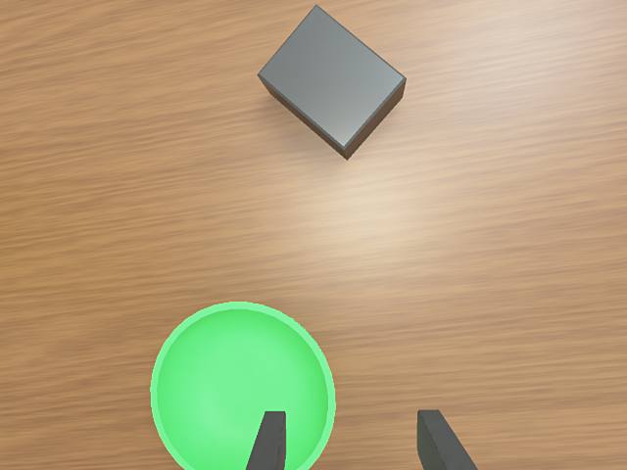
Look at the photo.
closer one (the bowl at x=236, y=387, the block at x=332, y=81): The block.
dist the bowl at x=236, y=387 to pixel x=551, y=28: 22 cm.
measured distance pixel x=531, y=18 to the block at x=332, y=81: 10 cm.
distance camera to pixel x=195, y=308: 21 cm.
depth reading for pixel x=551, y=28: 19 cm.
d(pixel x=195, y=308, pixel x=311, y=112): 11 cm.
